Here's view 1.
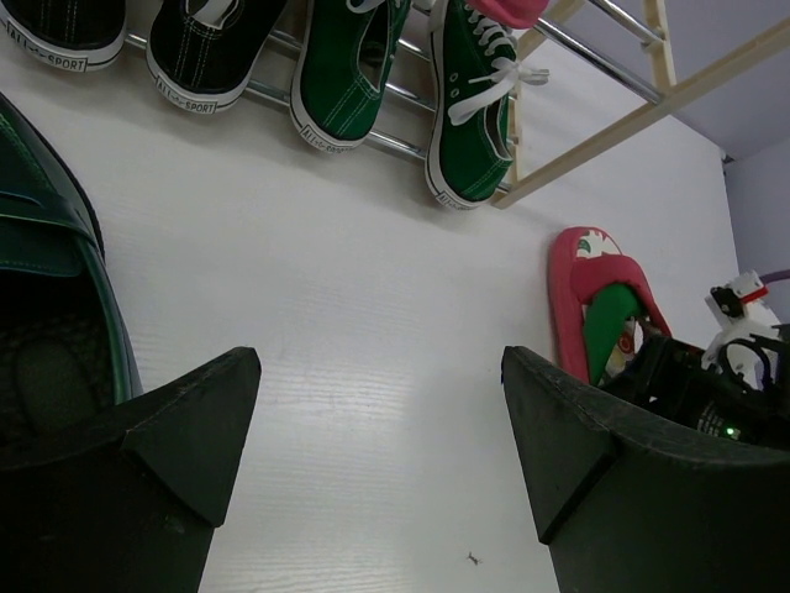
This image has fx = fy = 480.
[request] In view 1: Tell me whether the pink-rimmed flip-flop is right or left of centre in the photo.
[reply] right
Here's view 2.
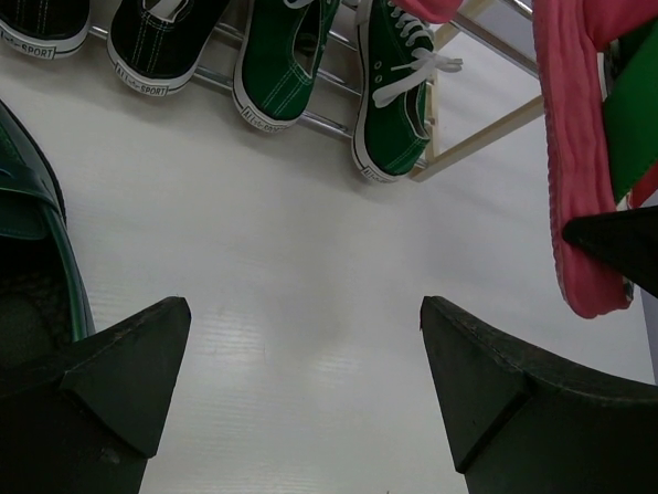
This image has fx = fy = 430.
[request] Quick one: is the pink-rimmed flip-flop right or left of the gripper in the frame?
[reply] right
